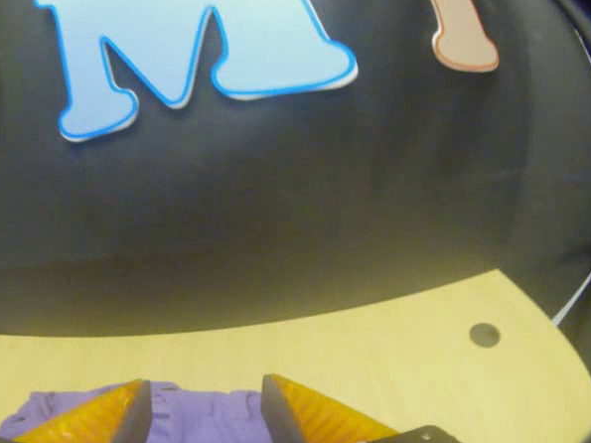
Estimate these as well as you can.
(1) Range to the spot at pixel (x=148, y=17) in centimeters? No need to be exact.
Solution: About 27 cm.
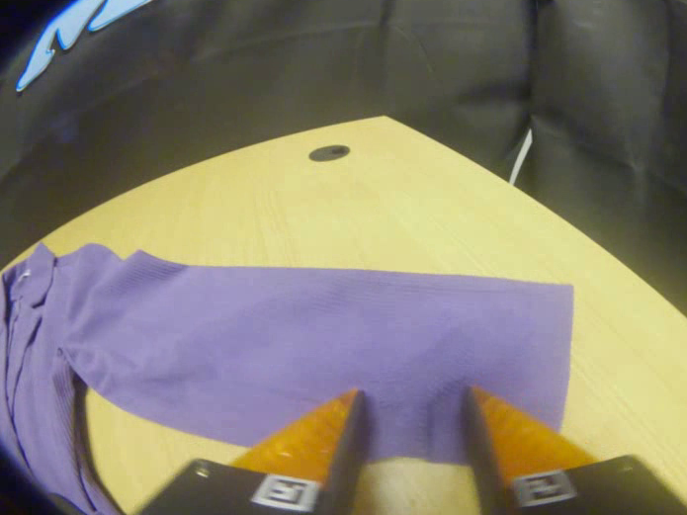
(2) Range to the spot at pixel (x=640, y=350) in centimeters? No need to be exact.
Solution: About 11 cm.
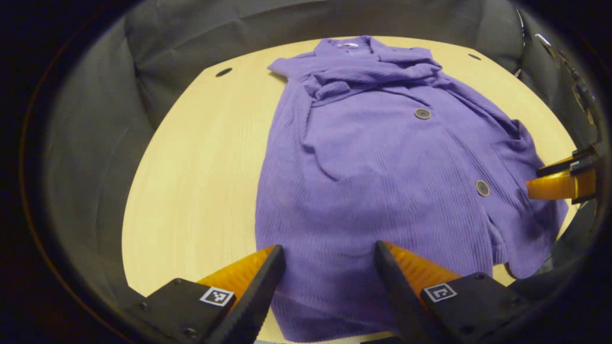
(3) Range to the spot at pixel (x=336, y=282) in centimeters? No need to be exact.
Solution: About 13 cm.
